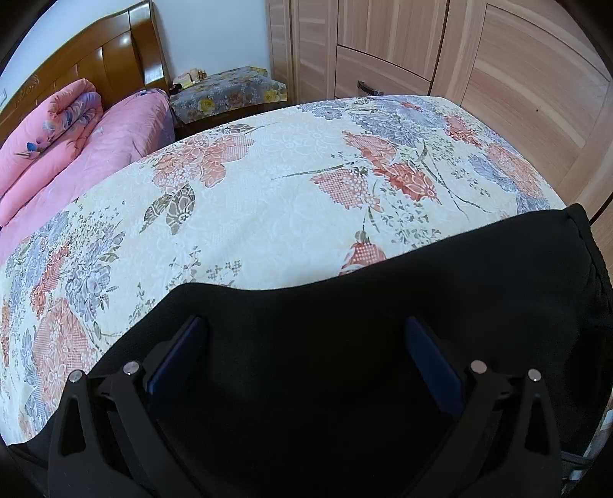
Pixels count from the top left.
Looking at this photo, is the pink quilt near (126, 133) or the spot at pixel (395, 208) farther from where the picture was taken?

The pink quilt near (126, 133)

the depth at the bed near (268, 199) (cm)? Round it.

17 cm

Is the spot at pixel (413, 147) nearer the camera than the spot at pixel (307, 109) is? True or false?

True

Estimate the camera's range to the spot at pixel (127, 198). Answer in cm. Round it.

18 cm

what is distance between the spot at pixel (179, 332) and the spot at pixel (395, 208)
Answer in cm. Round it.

16 cm

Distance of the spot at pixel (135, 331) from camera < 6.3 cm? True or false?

False

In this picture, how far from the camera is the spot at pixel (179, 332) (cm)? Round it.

9 cm

